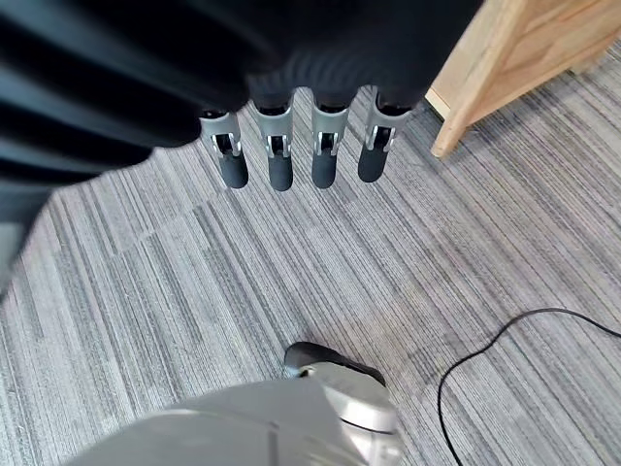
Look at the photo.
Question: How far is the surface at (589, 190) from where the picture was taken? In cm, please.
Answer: About 58.6 centimeters

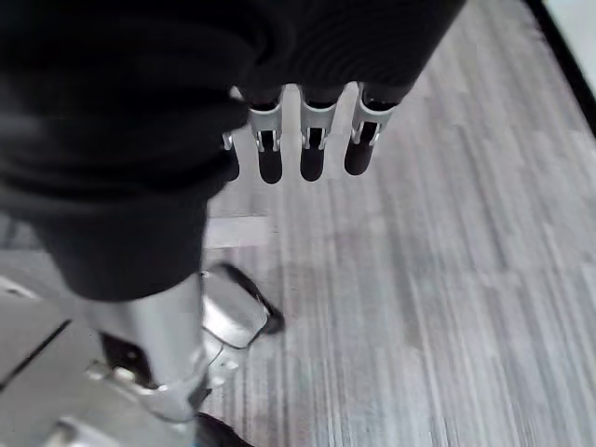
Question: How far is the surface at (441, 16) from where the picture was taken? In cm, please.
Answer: About 7.4 centimeters

